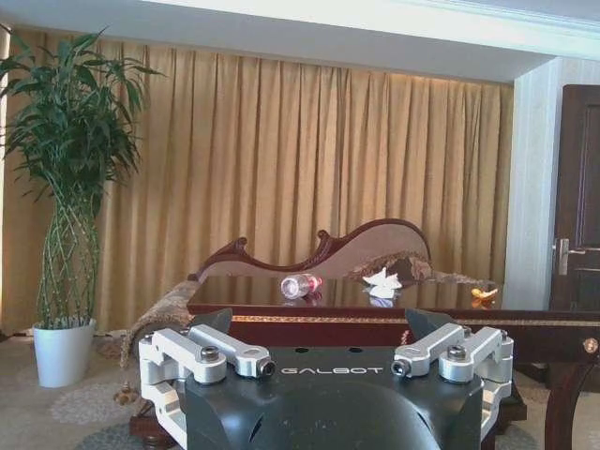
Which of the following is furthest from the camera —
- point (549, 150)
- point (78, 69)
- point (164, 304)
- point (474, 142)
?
point (474, 142)

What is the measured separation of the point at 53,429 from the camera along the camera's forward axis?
68.86 inches

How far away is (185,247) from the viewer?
118.90 inches

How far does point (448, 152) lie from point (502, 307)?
8.602 feet

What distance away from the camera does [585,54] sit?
2.568 m

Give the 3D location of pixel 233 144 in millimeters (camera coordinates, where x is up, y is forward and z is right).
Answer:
(699, 3037, -563)

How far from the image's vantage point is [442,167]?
3335 millimetres

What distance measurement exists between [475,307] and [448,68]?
250.8cm

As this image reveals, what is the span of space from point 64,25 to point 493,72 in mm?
3243

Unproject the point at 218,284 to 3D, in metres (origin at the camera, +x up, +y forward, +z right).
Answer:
(-0.176, 1.183, -0.267)

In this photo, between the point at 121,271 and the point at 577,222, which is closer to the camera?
the point at 577,222

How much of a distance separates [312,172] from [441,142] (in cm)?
123.1

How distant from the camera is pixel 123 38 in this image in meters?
2.860

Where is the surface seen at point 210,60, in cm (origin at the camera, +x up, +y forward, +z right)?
(138.1, 299.2, -74.9)

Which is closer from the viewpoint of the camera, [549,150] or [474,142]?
[549,150]

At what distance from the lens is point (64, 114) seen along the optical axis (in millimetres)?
2068

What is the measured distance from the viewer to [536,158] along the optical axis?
2708 mm

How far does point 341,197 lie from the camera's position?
3201 mm

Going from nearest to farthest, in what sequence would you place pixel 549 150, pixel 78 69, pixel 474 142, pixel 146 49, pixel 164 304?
pixel 164 304
pixel 78 69
pixel 549 150
pixel 146 49
pixel 474 142

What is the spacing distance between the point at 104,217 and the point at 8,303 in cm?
95.7

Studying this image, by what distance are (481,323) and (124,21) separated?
277.5 centimetres

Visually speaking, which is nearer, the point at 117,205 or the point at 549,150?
the point at 549,150

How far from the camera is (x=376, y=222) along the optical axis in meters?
2.646
